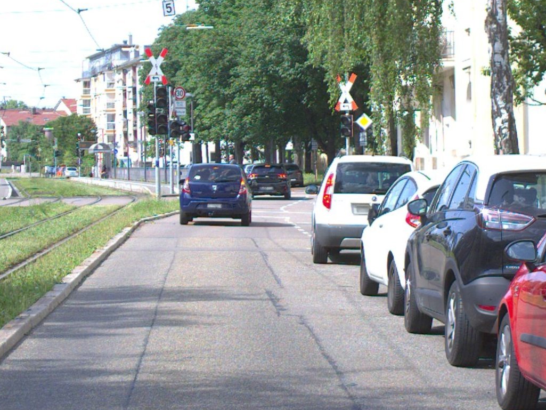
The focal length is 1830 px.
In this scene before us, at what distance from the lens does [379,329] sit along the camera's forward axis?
16.8 metres

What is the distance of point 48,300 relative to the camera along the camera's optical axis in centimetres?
1869

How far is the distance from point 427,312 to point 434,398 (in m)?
4.12

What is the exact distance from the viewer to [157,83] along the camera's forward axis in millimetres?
60841

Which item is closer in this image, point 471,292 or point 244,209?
point 471,292

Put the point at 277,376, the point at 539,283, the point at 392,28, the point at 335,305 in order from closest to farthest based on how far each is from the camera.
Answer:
the point at 539,283
the point at 277,376
the point at 335,305
the point at 392,28

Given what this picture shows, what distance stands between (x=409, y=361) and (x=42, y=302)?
18.4 feet

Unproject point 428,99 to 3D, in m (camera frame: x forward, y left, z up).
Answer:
(40.68, -3.46, 2.33)

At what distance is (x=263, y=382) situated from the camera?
12500 millimetres

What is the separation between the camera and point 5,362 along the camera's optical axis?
1322 cm

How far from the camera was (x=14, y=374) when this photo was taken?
504 inches

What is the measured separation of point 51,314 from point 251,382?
16.8 ft

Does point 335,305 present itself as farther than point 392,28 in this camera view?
No

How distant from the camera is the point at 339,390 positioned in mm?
12269

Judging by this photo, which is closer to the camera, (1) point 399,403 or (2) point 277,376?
(1) point 399,403

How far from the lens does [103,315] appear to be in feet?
59.6

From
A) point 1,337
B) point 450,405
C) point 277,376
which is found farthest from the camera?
point 1,337

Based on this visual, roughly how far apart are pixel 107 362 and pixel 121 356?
1.38ft

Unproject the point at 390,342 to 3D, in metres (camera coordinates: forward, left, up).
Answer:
(15.61, -1.00, -1.16)

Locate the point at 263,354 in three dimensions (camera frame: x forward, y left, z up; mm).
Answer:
(14320, 75, -1161)

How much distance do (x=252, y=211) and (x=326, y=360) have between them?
29.3 m

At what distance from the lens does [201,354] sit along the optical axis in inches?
558

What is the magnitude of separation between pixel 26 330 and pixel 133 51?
46445 mm
